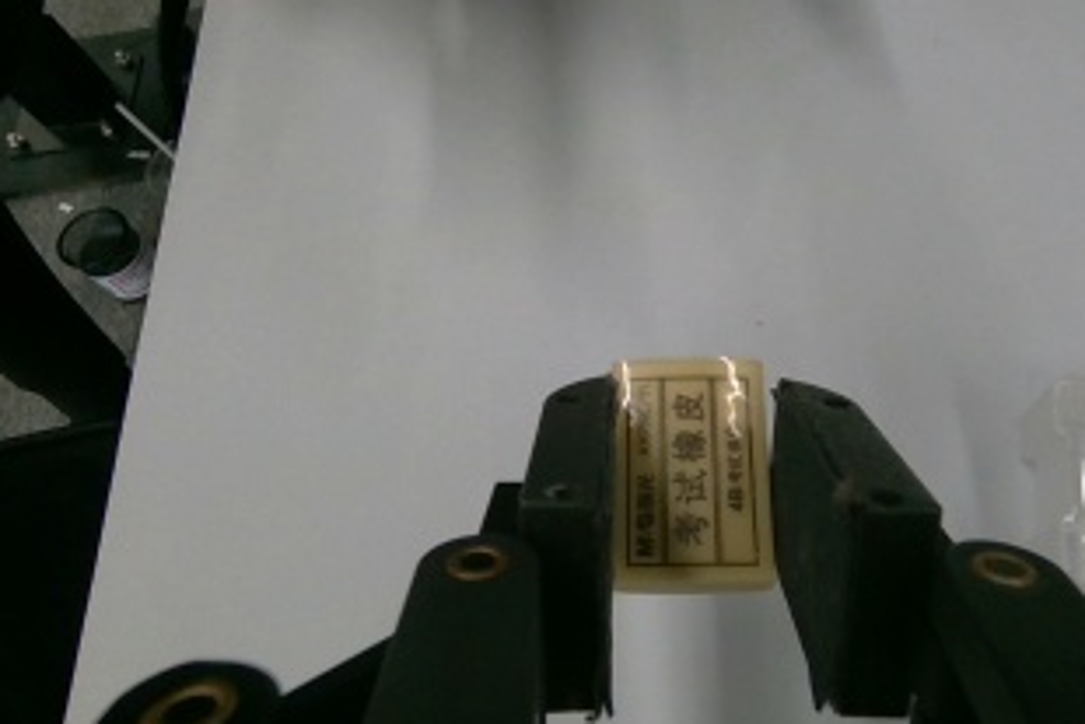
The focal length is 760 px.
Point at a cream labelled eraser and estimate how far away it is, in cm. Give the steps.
Location: (694, 526)
Edges: (687, 363), (695, 590)
Size in the image = sqrt((695 - 687)**2 + (590 - 363)**2) = 227 px
Real size ~ 2.6 cm
Distance = focal length * real size / size in the image = 760 * 2.6 / 227 = 8.7 cm
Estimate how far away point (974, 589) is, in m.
0.06
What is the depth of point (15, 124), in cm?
123.1
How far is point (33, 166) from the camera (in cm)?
119.1
